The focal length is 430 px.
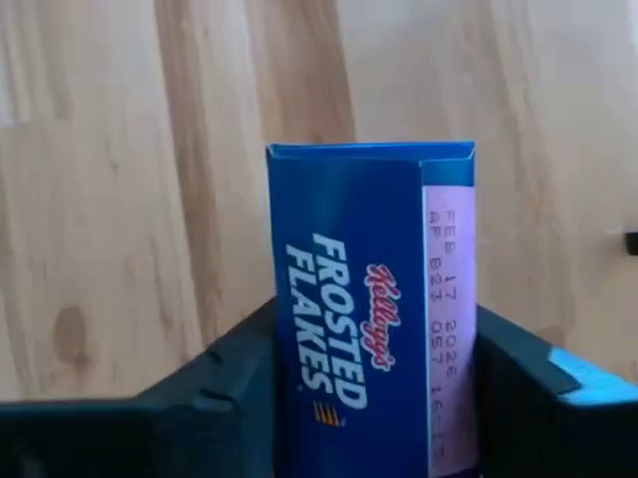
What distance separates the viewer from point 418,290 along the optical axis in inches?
2.75

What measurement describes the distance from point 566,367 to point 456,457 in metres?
0.03

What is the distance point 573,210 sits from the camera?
195 mm

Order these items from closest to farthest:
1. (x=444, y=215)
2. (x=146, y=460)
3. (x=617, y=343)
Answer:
1. (x=146, y=460)
2. (x=444, y=215)
3. (x=617, y=343)

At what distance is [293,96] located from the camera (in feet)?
0.67

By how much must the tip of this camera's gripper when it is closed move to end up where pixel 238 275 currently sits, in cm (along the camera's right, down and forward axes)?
(-5.1, -0.1, 9.7)

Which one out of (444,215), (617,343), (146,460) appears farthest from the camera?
(617,343)

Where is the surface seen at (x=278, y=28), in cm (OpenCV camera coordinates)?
(-1.9, -10.0, 20.4)

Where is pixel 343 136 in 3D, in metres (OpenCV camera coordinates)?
(0.012, -0.048, 0.202)

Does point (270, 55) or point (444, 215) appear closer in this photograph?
point (444, 215)

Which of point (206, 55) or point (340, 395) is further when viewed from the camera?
point (206, 55)

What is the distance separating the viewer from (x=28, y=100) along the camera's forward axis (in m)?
0.21

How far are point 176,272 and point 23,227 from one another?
80 mm

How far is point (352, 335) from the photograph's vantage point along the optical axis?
73 millimetres

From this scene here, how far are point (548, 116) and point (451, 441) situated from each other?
0.17 m

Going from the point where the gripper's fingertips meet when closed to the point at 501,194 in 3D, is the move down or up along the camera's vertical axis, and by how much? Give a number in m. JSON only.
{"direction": "up", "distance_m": 0.039}

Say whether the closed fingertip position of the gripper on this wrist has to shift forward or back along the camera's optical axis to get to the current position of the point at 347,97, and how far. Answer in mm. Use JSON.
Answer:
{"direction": "forward", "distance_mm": 93}

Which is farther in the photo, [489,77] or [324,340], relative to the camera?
[489,77]

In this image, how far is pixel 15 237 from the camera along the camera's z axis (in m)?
0.21

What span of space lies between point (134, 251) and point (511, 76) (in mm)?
196

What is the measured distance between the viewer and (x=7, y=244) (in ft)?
0.70

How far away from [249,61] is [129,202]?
8.8cm

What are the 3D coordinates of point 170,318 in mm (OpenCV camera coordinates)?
(-71, 38, 208)

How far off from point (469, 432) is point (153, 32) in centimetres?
21.6

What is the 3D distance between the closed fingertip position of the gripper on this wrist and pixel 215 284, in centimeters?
11.6

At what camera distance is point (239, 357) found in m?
0.07

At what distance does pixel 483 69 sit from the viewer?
0.647ft
